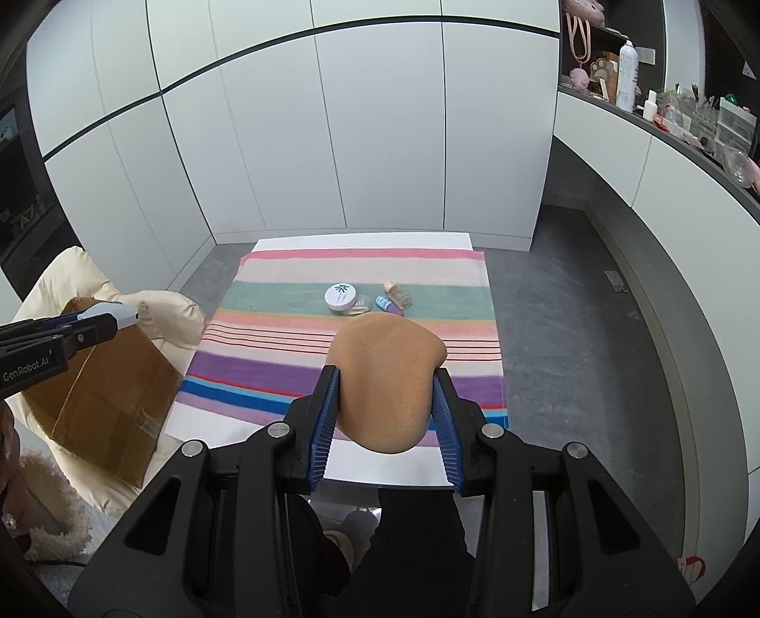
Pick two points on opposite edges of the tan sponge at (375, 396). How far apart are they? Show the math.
Actual span ≈ 5.8 cm
Edges: (362, 446), (397, 315)
Apparent span = √((397 − 362)² + (446 − 315)²) = 136 px
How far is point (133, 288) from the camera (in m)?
1.027
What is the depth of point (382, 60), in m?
0.807
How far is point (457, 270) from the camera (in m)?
0.583
